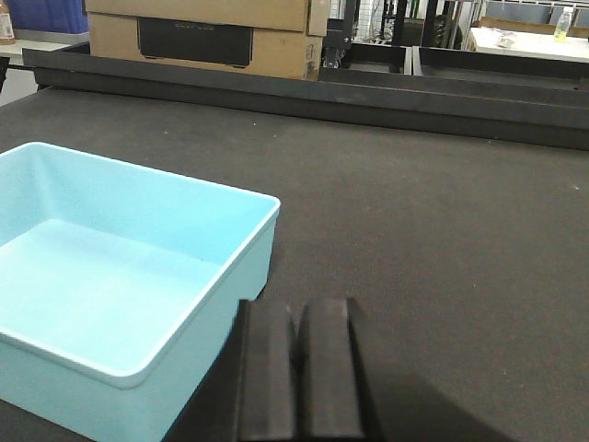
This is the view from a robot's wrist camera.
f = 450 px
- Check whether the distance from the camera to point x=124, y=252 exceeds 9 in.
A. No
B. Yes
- B. Yes
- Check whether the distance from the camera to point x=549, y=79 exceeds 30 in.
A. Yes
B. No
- A. Yes
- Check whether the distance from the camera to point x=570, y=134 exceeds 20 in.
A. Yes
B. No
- A. Yes
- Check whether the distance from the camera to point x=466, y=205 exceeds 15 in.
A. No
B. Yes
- B. Yes
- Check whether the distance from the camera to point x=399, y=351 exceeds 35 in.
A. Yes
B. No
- B. No
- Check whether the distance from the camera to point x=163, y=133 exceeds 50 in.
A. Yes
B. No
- B. No
